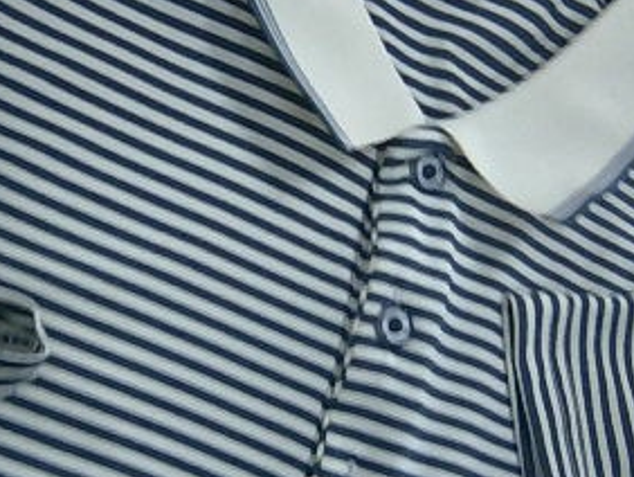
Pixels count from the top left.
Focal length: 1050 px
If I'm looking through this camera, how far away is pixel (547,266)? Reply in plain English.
The camera is 33.6 centimeters from pixel (547,266).
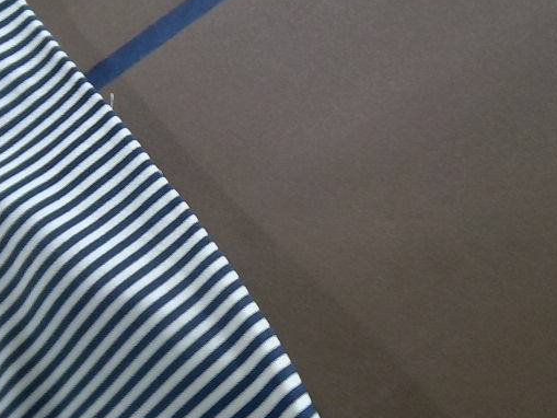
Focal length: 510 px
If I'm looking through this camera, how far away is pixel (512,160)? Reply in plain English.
The camera is 17.6 centimeters from pixel (512,160).
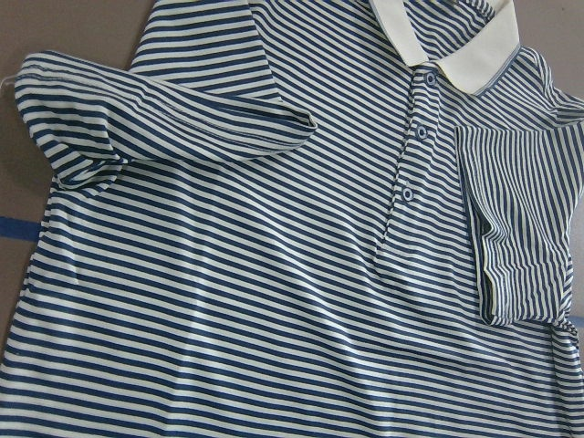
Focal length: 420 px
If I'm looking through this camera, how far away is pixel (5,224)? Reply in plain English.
The camera is 21.5 centimeters from pixel (5,224).
